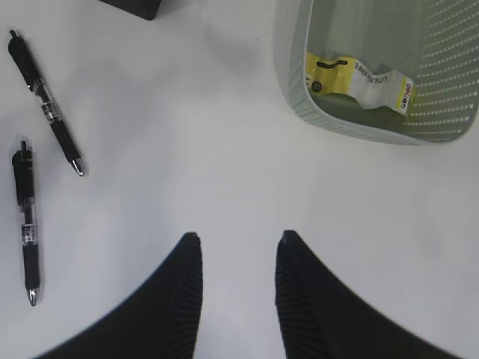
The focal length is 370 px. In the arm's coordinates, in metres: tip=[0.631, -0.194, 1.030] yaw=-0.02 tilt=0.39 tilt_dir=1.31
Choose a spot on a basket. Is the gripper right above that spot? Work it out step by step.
Basket: pixel (424, 39)
Going straight down, the gripper lands at: (208, 179)
Error right in the picture ≈ 0.227 m
Error up in the picture ≈ 0.144 m
Picture right, in the arm's axes = (cos(yaw), sin(yaw)) = (cos(-0.02), sin(-0.02)) = (1.000, -0.020)
Picture up, in the arm's axes = (-sin(yaw), cos(yaw)) = (0.020, 1.000)
Move = error right × picture right + error up × picture up = 0.227 × (1.000, -0.020) + 0.144 × (0.020, 1.000) = (0.230, 0.139) m
Goal = tip + move = (0.631, -0.194) + (0.230, 0.139) = (0.861, -0.055) m
Length of the move = √(0.230² + 0.139²) = 0.269 m
Lined up (within 0.02 m)? 0.269 ≥ 0.02, so no
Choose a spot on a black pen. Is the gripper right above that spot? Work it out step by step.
Black pen: pixel (19, 50)
Going straight down, the gripper lands at: (208, 179)
Error right in the picture ≈ -0.169 m
Error up in the picture ≈ 0.119 m
Picture right, in the arm's axes = (cos(yaw), sin(yaw)) = (cos(-0.02), sin(-0.02)) = (1.000, -0.020)
Picture up, in the arm's axes = (-sin(yaw), cos(yaw)) = (0.020, 1.000)
Move = error right × picture right + error up × picture up = -0.169 × (1.000, -0.020) + 0.119 × (0.020, 1.000) = (-0.167, 0.122) m
Goal = tip + move = (0.631, -0.194) + (-0.167, 0.122) = (0.464, -0.072) m
Length of the move = √((-0.167)² + 0.122²) = 0.207 m
Lined up (within 0.02 m)? 0.207 ≥ 0.02, so no
